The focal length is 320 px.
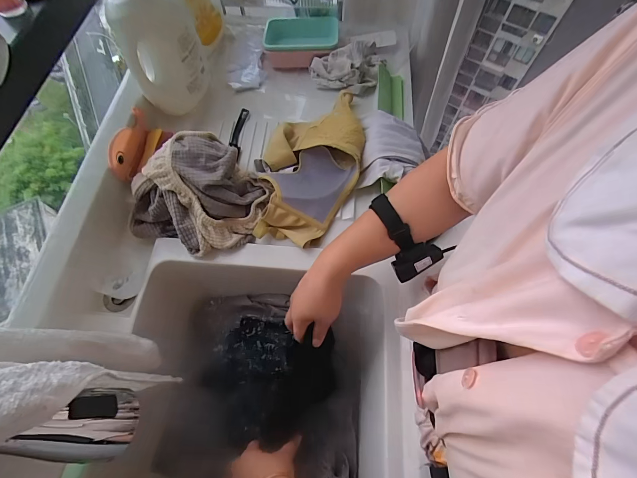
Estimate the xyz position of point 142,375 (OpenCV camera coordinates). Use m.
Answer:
(-0.244, 0.190, 0.439)

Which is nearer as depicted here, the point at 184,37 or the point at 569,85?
the point at 569,85

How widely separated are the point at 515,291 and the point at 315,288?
0.281m

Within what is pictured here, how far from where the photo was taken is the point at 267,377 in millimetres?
610

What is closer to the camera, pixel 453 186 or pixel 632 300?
pixel 632 300

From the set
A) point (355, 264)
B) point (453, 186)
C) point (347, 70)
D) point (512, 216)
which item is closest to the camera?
point (512, 216)

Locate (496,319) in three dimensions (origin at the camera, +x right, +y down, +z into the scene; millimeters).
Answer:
(120, 54, 214)

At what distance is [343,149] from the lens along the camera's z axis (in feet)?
1.931

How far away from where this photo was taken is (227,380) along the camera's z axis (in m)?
0.618

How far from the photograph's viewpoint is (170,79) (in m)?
0.645

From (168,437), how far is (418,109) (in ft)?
3.388

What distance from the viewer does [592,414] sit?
0.148 metres

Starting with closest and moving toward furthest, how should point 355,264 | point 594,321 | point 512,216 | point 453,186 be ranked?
1. point 594,321
2. point 512,216
3. point 453,186
4. point 355,264

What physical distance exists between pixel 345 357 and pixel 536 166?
0.485 meters

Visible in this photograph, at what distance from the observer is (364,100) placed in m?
0.729

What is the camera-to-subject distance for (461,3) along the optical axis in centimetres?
76.4

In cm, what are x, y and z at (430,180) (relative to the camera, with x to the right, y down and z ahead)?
(15.0, -7.9, 42.6)

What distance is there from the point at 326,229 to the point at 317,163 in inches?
5.32

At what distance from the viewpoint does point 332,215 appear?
0.593 m

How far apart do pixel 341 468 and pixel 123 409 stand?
440 millimetres

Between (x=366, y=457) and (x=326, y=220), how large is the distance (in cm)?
41.0

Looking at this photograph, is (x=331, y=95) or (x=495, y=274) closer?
(x=495, y=274)

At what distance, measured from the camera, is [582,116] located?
0.214 metres
